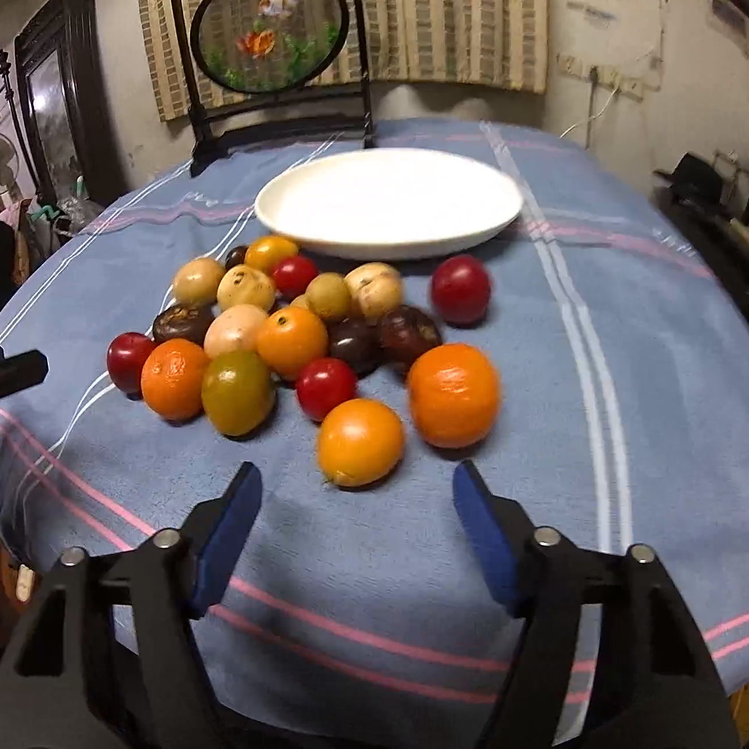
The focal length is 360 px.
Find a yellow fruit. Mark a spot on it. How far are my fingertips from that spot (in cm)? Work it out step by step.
Where the fingertips would meet: at (361, 474), depth ≈ 12.9 cm
Yellow fruit: at (361, 438), depth ≈ 13.8 cm
Forward = object depth − fingertip depth = 13.8 − 12.9 = 0.9 cm
Right of the fingertips ≈ 0.0 cm
Down from the fingertips ≈ -1.2 cm
Straight-line distance = √(forward² + right² + down²) = √(0.9² + 0.0² + (-1.2)²) = 1.5 cm
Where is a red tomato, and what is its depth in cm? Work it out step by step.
Position in the image: (326, 383)
Edges: (299, 403), (351, 367)
Span in pixels = √((351 − 299)² + (403 − 367)²) = 63 px
True span ≈ 2.9 cm
Depth = focal length × true span / span in pixels = 360 × 2.9 / 63 = 16.6 cm
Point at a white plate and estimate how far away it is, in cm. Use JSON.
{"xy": [374, 204], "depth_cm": 33.1}
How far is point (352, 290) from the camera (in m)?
0.21
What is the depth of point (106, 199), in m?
1.21
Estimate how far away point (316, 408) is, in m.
0.16
